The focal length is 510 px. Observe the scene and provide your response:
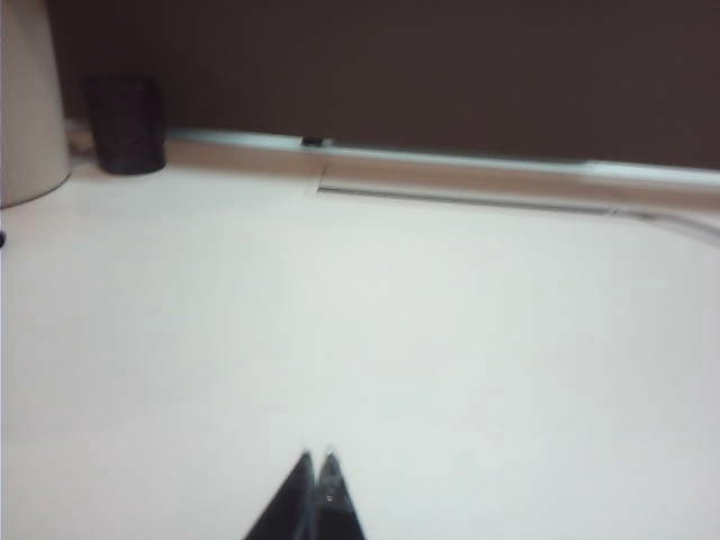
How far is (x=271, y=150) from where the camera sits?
0.720 metres

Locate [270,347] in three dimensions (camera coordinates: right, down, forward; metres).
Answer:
(-0.069, 0.052, 0.353)

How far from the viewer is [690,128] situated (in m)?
0.670

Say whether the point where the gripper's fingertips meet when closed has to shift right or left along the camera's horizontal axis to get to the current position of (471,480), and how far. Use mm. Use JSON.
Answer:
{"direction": "right", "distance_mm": 63}

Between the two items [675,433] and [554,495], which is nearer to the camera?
[554,495]

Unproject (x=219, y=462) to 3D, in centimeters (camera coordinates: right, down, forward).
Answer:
(-7.9, 10.1, 27.0)

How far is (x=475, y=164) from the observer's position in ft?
2.369

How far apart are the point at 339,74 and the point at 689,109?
1.480 ft

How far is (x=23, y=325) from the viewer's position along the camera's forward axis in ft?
1.166

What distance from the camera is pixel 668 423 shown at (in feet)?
1.035

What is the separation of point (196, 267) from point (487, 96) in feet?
1.442

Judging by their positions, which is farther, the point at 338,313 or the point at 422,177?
the point at 422,177

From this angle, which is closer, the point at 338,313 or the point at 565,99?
the point at 338,313

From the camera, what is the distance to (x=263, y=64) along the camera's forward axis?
663 mm

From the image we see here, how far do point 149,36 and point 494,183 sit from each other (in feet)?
1.572

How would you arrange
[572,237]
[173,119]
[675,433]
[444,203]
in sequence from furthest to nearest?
[173,119] → [444,203] → [572,237] → [675,433]

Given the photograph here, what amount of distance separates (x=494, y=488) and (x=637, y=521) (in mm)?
71

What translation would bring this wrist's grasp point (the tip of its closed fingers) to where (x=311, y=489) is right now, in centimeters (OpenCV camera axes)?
(-0.1, 0.2, -0.1)

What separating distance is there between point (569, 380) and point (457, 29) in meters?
0.462

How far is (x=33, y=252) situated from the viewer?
1.447 feet

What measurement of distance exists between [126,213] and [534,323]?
1.332 ft

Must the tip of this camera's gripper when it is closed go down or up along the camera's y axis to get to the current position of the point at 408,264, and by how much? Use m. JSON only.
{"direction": "up", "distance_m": 0.044}

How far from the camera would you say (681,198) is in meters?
0.658

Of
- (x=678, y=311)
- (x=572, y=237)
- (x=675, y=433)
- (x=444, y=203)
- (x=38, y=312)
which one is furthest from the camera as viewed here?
(x=444, y=203)

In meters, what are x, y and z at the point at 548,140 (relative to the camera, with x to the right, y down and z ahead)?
(0.242, -0.178, 0.693)

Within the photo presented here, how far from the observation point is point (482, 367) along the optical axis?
34.9cm

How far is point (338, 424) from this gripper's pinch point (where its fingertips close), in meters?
0.209
